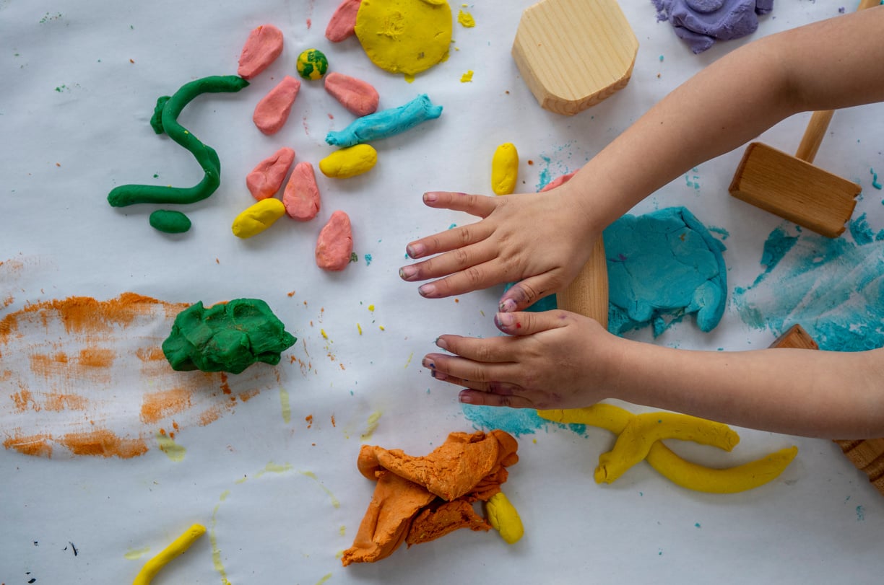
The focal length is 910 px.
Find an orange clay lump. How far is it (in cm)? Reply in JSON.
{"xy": [430, 491], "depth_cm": 56.7}
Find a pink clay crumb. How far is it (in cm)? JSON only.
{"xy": [335, 242], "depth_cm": 59.1}
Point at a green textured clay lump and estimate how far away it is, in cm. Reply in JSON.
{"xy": [226, 337], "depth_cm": 56.3}
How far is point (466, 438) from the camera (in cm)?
58.4
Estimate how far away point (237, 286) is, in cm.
59.5
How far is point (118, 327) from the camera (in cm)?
59.1
